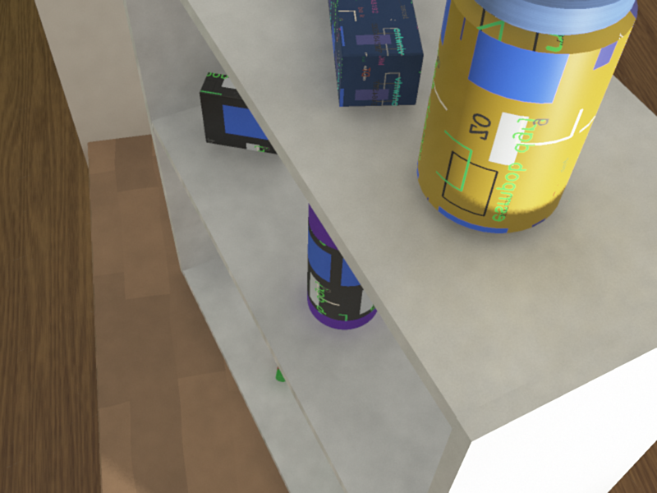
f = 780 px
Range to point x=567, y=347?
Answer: 35.4 cm.
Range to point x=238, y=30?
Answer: 47.9 cm.
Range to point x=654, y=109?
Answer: 257.3 cm.
